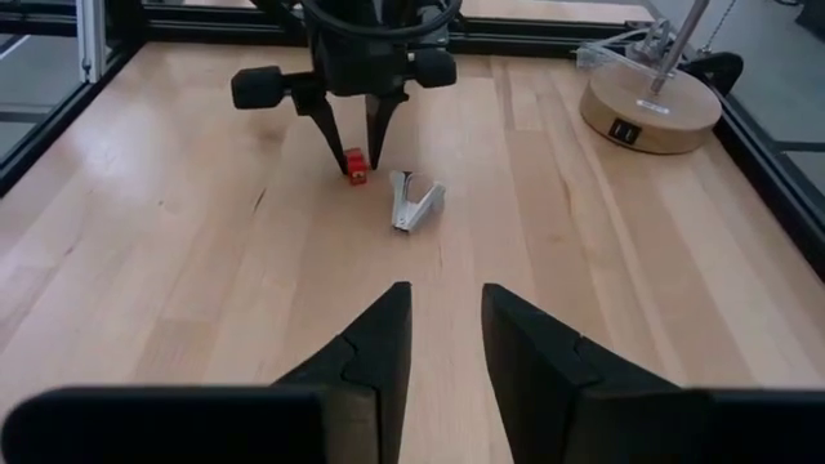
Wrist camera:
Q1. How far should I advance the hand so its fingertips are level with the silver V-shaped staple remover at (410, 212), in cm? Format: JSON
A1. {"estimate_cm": 25.0}

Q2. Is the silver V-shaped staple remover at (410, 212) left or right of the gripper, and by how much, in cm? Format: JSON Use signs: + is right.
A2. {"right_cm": -1.1}

